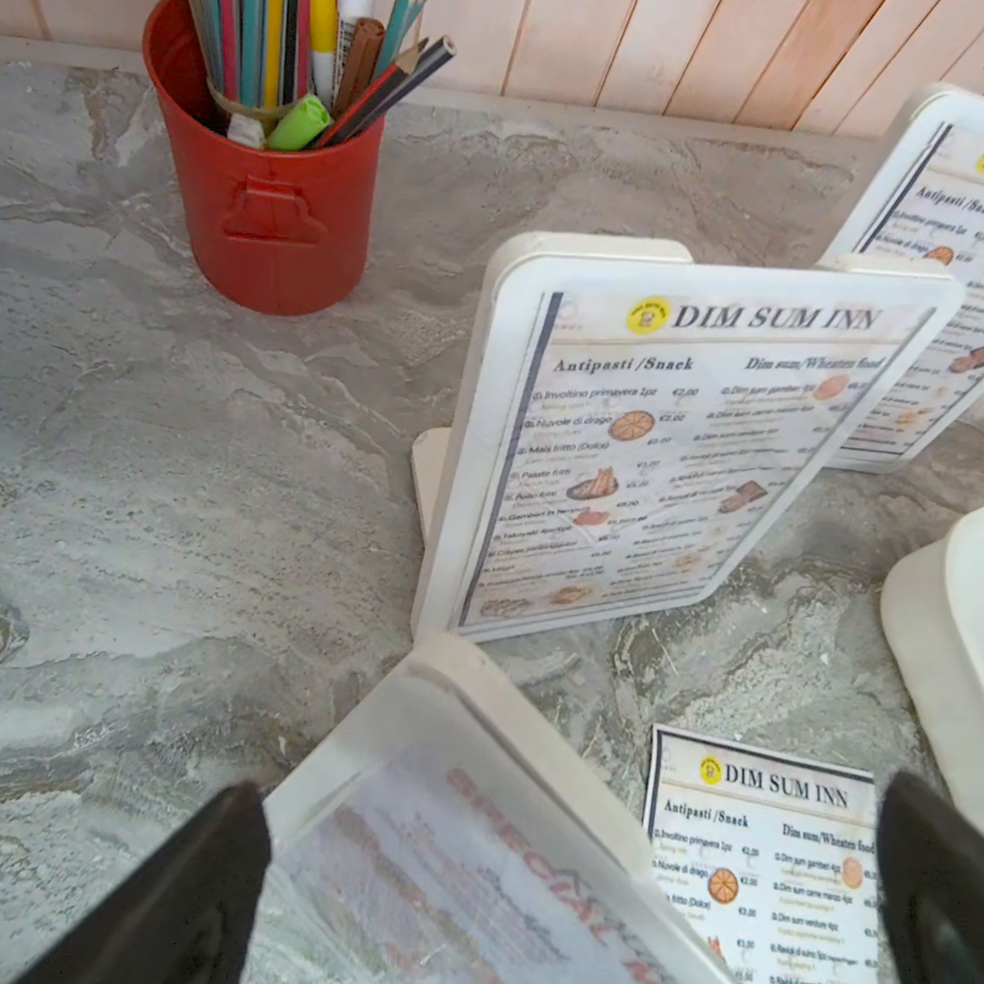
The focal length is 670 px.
Sideways, where's the menu holder at pixel (509, 709) compared to the fingertips?
left 1.1 cm
how far forward must the claw go to be level with the menu holder at pixel (509, 709)
A: 2.7 cm
B: 4.0 cm
A
